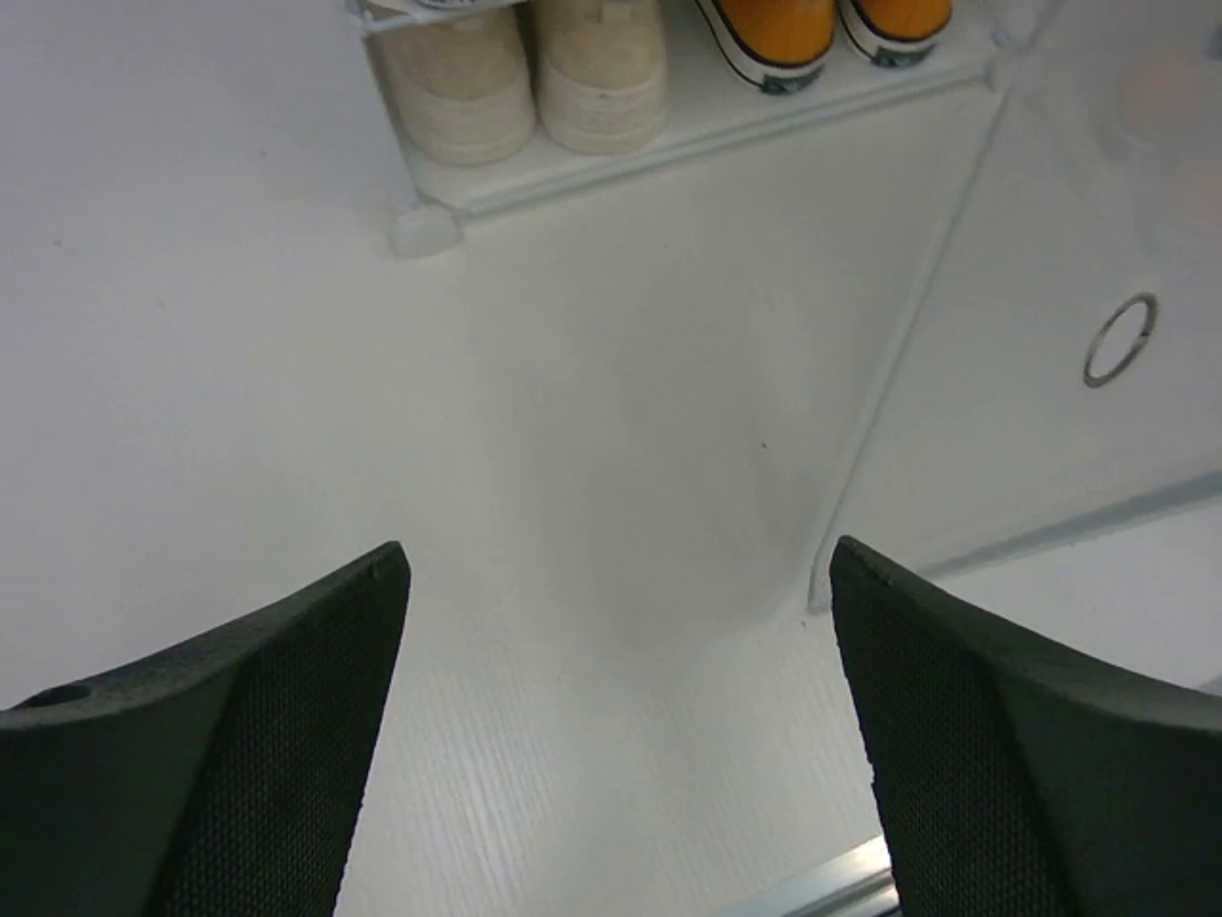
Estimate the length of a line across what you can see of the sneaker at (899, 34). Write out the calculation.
Physical size ≈ 5.5 cm
Edge pixels: (848, 34), (938, 34)
Apparent size = 938 − 848 = 90 px
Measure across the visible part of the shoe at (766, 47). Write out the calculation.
Physical size ≈ 6.6 cm
Edge pixels: (720, 47), (829, 47)
Apparent size = 829 − 720 = 109 px
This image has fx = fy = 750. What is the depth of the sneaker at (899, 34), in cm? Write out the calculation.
Distance = focal length × physical size ÷ apparent size = 750 × 5.5 ÷ 90 = 45.8 cm
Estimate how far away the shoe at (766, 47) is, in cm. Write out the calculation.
Distance = focal length × physical size ÷ apparent size = 750 × 6.6 ÷ 109 = 45.4 cm
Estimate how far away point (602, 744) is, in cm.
36.8
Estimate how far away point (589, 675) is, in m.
0.377
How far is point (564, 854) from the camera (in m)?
0.352
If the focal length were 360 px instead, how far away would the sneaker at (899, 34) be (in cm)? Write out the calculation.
Distance = focal length × physical size ÷ apparent size = 360 × 5.5 ÷ 90 = 22.0 cm
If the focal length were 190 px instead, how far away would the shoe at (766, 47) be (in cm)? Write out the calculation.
Distance = focal length × physical size ÷ apparent size = 190 × 6.6 ÷ 109 = 11.5 cm
